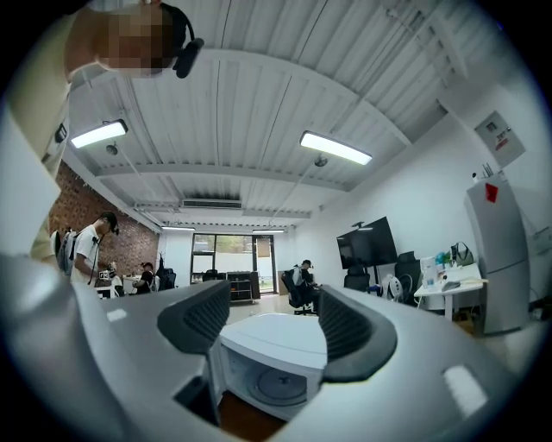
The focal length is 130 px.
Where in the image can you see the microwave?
[277, 345]

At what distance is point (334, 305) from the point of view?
63 millimetres

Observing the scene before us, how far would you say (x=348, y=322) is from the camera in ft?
0.165
